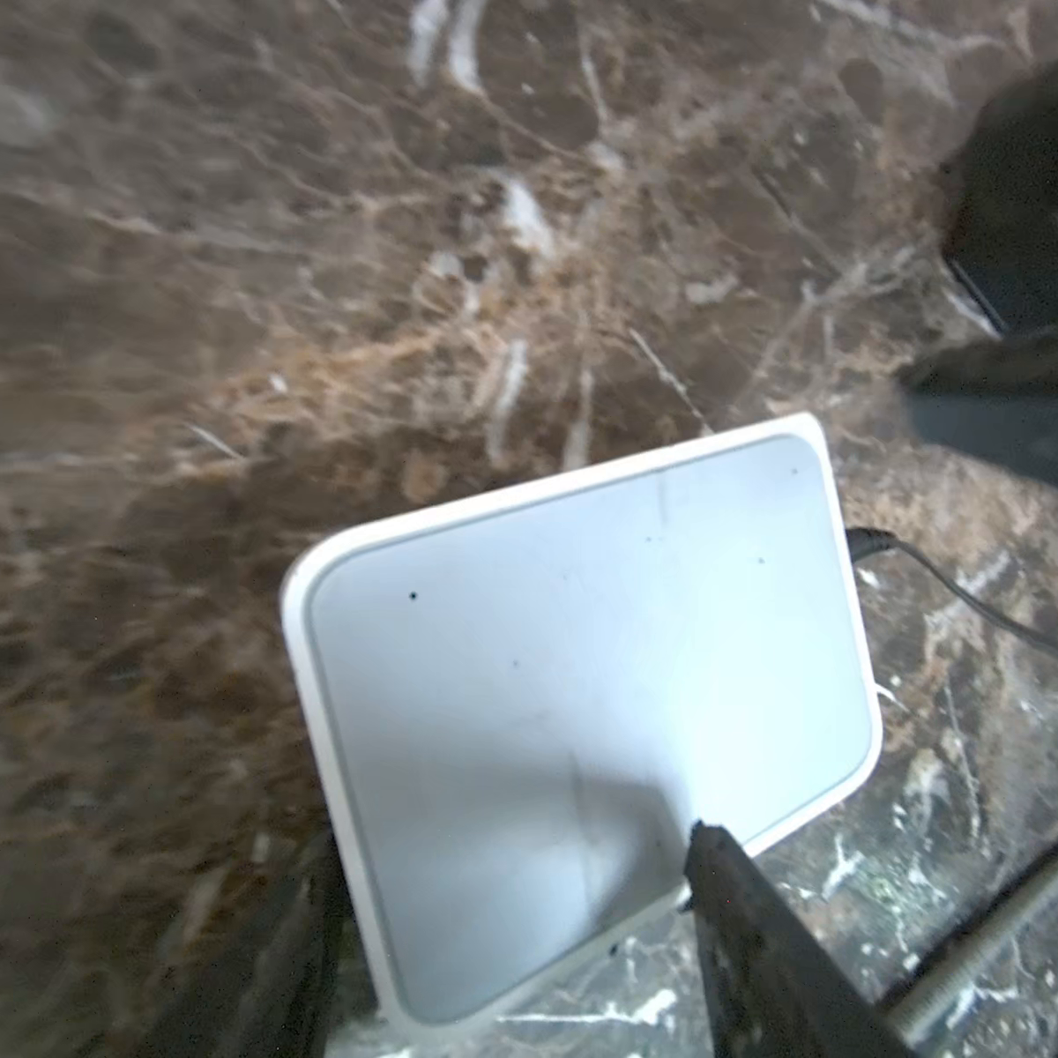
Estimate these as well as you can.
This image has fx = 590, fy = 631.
How wide must the gripper open to fit around the white switch? No need to be exact. Tell me briefly. -> Approximately 7 centimetres.
Please compare the plug and the marble table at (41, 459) and say which is nearer to the camera. Answer in a sentence. -> The marble table is closer to the camera.
Could you tell me how far apart the plug at (870, 543) and the marble table really are? No need to be exact. Tell me briefly. -> Just about 17 centimetres.
